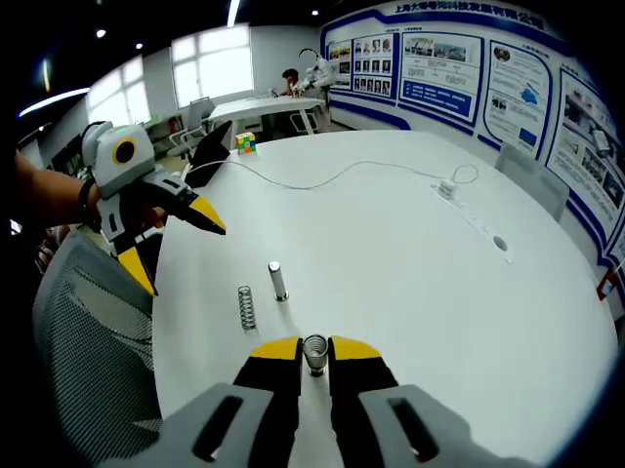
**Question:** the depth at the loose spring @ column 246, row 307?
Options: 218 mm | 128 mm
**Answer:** 218 mm

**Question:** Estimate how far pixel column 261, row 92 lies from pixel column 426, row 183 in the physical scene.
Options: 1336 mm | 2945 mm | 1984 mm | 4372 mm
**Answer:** 4372 mm

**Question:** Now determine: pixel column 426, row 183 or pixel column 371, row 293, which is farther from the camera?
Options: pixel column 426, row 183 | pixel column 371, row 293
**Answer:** pixel column 426, row 183

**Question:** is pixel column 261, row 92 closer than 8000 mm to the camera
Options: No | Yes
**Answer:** Yes

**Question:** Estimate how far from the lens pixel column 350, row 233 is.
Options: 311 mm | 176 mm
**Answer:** 311 mm

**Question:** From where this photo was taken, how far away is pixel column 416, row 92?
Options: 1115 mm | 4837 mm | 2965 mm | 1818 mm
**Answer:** 1818 mm

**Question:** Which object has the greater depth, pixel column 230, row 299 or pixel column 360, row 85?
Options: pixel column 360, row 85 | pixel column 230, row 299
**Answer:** pixel column 360, row 85

